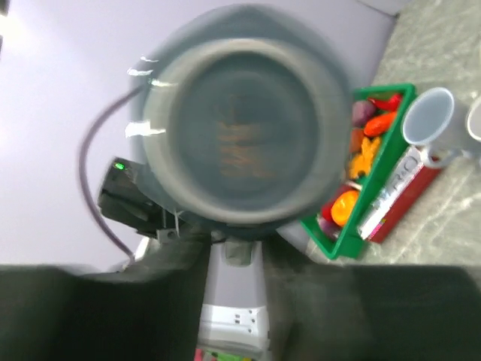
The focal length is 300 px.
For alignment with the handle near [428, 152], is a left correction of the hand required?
No.

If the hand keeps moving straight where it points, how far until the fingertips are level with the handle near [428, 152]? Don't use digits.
Twenty-two centimetres.

